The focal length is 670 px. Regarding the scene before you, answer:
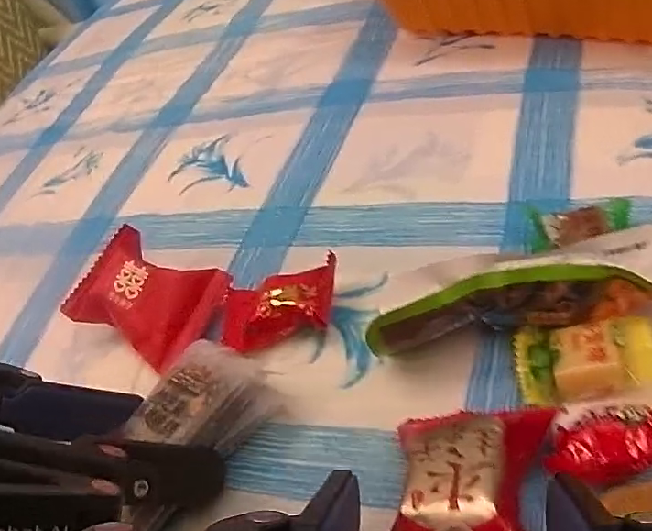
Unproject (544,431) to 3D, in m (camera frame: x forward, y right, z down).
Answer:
(0.177, 0.059, 0.045)

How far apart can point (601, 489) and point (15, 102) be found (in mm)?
557

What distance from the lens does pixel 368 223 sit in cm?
29.2

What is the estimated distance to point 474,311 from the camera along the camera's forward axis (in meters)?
0.213

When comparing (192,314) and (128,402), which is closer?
(128,402)

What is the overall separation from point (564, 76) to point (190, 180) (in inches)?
8.02

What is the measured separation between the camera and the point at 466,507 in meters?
0.154

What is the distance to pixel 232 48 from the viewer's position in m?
0.475

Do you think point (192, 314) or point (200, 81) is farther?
point (200, 81)

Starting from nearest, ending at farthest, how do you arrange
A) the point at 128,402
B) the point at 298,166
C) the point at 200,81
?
the point at 128,402 < the point at 298,166 < the point at 200,81

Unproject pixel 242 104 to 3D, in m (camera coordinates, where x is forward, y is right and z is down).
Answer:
(0.409, -0.053, -0.098)

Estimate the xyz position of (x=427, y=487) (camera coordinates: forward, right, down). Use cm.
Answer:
(16.3, 2.4, 5.5)

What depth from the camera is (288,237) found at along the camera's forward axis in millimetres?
302

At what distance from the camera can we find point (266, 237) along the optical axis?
0.307 m

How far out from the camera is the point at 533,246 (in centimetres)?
23.9

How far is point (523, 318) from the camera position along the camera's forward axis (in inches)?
8.40

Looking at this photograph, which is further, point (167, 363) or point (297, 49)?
point (297, 49)

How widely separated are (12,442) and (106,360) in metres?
0.145

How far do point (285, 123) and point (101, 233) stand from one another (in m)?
0.117

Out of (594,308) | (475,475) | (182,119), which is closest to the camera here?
(475,475)

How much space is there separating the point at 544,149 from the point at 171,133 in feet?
0.749

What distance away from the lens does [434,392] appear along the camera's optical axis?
8.65 inches

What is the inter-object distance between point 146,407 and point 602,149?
8.47 inches
